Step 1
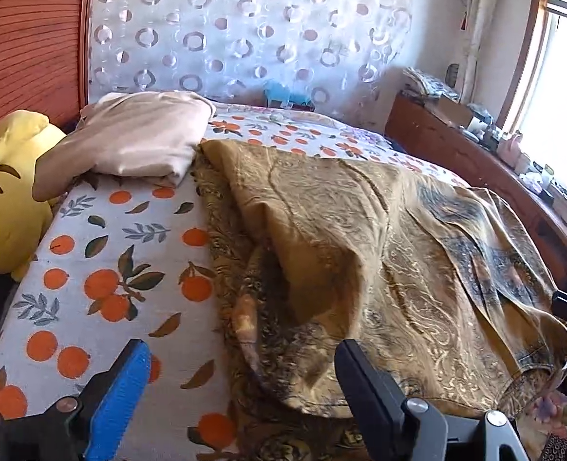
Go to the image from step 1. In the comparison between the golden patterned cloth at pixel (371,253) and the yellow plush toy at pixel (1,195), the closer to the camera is the golden patterned cloth.
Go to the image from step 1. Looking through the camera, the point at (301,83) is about 1.995 meters away.
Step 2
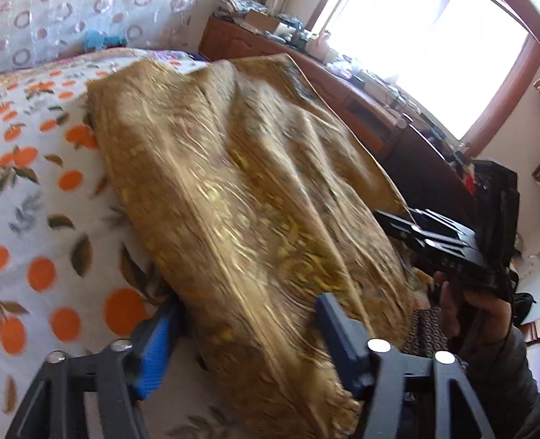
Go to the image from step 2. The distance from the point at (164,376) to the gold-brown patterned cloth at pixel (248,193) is 0.114 meters.
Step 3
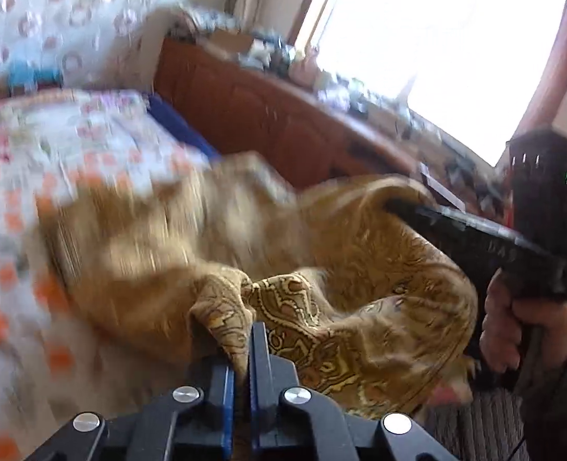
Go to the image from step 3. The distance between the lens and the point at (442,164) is 1.365 meters.
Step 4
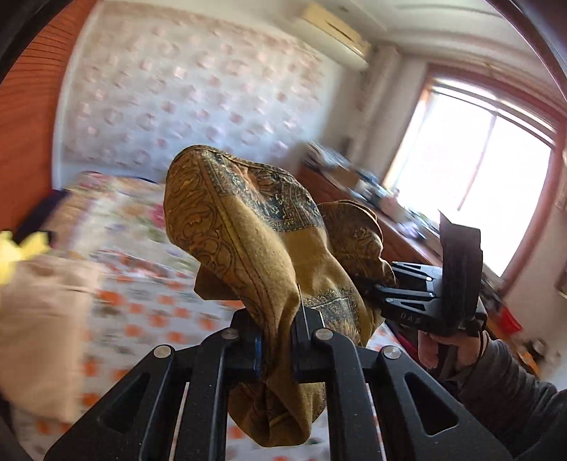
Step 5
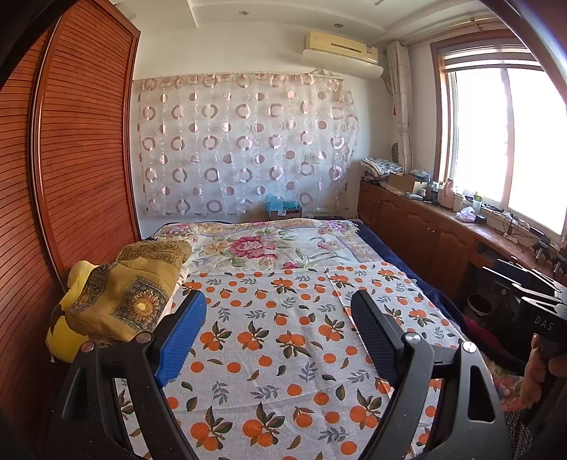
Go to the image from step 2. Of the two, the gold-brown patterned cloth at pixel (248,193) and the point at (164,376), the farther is the gold-brown patterned cloth at pixel (248,193).
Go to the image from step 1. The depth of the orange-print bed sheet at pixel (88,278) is 0.167 meters.
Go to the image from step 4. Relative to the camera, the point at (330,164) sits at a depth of 1.956 meters.
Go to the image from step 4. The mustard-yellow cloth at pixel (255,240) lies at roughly 0.092 meters from the camera.
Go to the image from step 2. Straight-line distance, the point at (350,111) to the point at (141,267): 1.290 meters.
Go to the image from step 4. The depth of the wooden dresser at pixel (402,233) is 1.399 meters.
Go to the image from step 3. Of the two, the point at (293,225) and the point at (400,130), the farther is the point at (400,130).
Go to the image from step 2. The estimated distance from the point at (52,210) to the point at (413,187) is 0.792 meters.
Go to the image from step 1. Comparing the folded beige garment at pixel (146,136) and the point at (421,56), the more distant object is the point at (421,56).
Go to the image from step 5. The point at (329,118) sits 1.908 meters from the camera.
